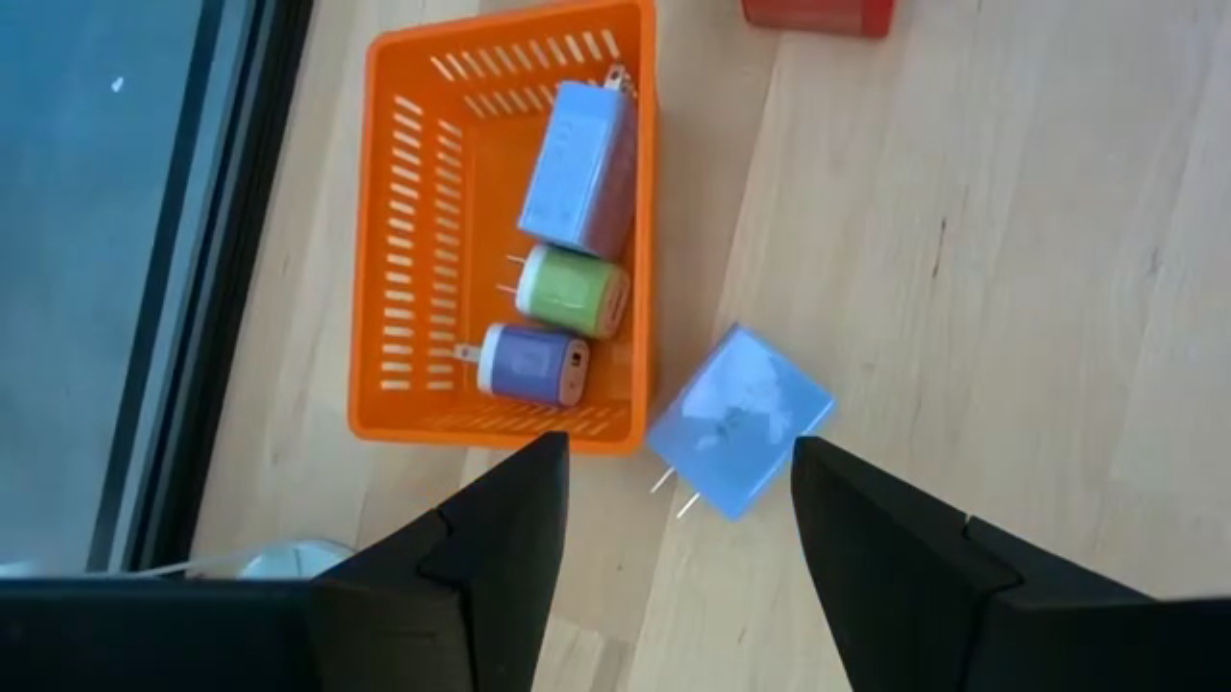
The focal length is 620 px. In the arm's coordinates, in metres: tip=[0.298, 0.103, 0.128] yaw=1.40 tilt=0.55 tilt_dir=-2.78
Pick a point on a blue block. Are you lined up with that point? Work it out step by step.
Blue block: pixel (751, 404)
Spot straight below the gripper: (748, 443)
Gap right in the picture ≈ 0.002 m
Gap up in the picture ≈ 0.013 m
Picture right, in the arm's axes = (cos(yaw), sin(yaw)) = (cos(1.40), sin(1.40)) = (0.170, 0.985)
Picture up, in the arm's axes = (-sin(yaw), cos(yaw)) = (-0.985, 0.170)
Move = gap right × picture right + gap up × picture up = 0.002 × (0.170, 0.985) + 0.013 × (-0.985, 0.170) = (-0.012, 0.004) m
New position = tip + move = (0.298, 0.103) + (-0.012, 0.004) = (0.286, 0.107) m
Length of the move = √((-0.012)² + 0.004²) = 0.013 m
Lined up (within 0.02 m)? 0.013 < 0.02, so yes
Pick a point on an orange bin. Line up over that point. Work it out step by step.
Orange bin: pixel (464, 75)
Spot straight below the gripper: (748, 443)
Gap right in the picture ≈ -0.106 m
Gap up in the picture ≈ 0.146 m
Picture right, in the arm's axes = (cos(yaw), sin(yaw)) = (cos(1.40), sin(1.40)) = (0.170, 0.985)
Picture up, in the arm's axes = (-sin(yaw), cos(yaw)) = (-0.985, 0.170)
Move = gap right × picture right + gap up × picture up = -0.106 × (0.170, 0.985) + 0.146 × (-0.985, 0.170) = (-0.162, -0.080) m
New position = tip + move = (0.298, 0.103) + (-0.162, -0.080) = (0.136, 0.023) m
Length of the move = √((-0.162)² + (-0.080)²) = 0.181 m
Lined up already (within 0.02 m)? 0.181 ≥ 0.02, so no
